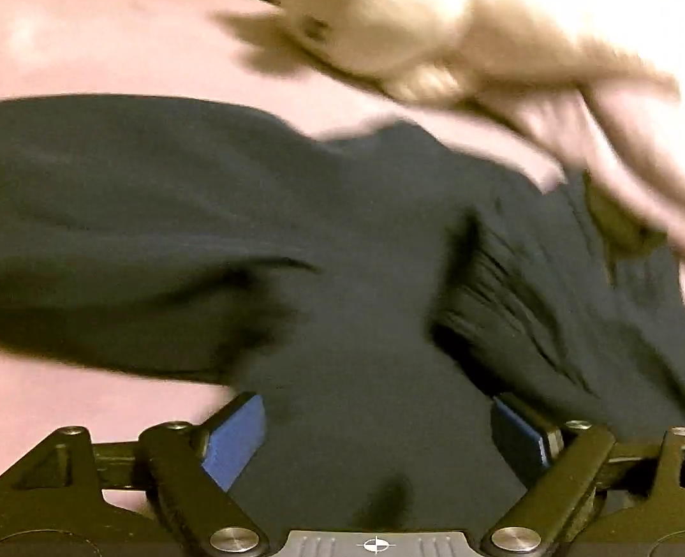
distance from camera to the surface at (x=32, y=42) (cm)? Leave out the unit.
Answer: 29.9
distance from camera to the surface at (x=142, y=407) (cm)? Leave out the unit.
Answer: 18.1
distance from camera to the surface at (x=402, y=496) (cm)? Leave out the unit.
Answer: 18.1
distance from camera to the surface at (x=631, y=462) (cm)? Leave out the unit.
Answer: 8.0
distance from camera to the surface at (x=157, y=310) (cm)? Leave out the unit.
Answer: 18.2
